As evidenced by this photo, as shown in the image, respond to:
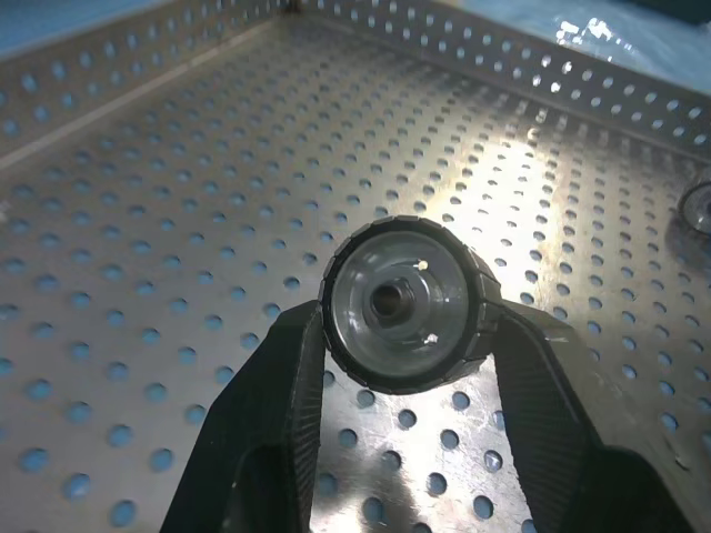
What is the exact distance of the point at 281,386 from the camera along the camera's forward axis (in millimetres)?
71

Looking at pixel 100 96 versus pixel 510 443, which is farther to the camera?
pixel 100 96

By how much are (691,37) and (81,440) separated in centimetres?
66.2

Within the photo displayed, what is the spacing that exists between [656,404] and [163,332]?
7.07 inches

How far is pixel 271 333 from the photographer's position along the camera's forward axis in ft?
0.294

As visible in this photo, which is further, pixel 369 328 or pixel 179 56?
pixel 179 56

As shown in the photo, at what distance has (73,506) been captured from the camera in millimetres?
110

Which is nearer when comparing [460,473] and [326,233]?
[460,473]

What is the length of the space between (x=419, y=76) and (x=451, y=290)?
0.245 m

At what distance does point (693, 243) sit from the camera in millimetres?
230

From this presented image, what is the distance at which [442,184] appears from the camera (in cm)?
22.6

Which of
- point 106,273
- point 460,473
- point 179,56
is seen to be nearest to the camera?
point 460,473

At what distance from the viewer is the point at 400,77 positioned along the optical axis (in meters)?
0.295

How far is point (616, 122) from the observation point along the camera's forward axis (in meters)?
0.298

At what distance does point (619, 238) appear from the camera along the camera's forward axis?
8.78 inches

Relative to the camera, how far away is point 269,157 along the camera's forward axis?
21.6 centimetres

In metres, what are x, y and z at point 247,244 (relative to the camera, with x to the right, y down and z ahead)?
(-0.043, -0.010, 0.177)

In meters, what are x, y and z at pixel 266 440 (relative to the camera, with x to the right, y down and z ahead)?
(-0.013, 0.025, 0.063)

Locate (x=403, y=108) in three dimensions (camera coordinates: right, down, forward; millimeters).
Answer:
(30, -101, 270)

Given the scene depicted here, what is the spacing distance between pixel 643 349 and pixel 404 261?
133 millimetres

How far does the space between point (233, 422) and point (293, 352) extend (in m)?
0.017

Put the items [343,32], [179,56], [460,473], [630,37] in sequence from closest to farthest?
1. [460,473]
2. [179,56]
3. [343,32]
4. [630,37]

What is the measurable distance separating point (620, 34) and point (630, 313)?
403mm
